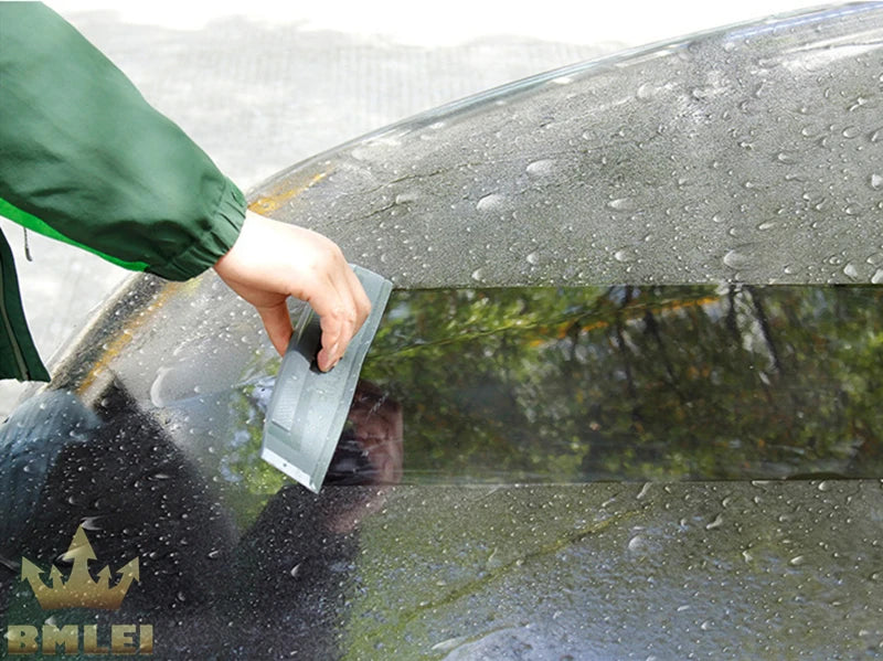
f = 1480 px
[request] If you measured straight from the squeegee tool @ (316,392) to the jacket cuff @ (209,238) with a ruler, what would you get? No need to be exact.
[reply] The squeegee tool @ (316,392) and the jacket cuff @ (209,238) sit about 0.14 metres from each other.
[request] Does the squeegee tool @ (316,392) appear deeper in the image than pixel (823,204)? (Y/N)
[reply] N
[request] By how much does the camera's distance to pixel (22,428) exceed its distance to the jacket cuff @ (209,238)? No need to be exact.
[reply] The additional distance from the camera to pixel (22,428), beyond the jacket cuff @ (209,238), is 0.18 metres.
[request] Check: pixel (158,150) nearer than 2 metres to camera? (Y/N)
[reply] Y
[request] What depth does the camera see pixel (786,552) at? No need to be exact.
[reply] In camera coordinates, pixel (786,552) has a depth of 1.06 metres.
